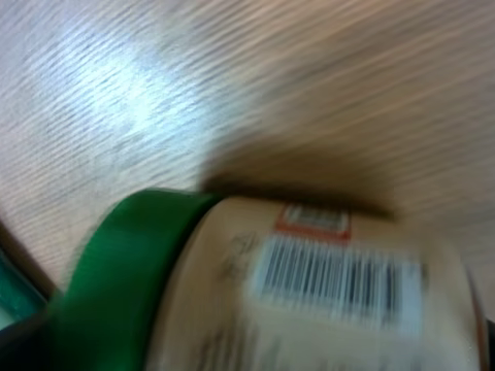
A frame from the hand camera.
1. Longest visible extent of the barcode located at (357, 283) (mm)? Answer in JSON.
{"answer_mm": 32}
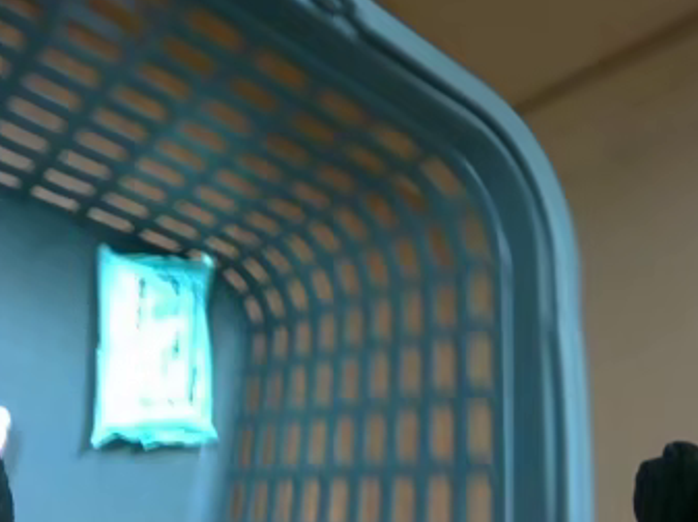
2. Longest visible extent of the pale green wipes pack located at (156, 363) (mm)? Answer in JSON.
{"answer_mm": 117}
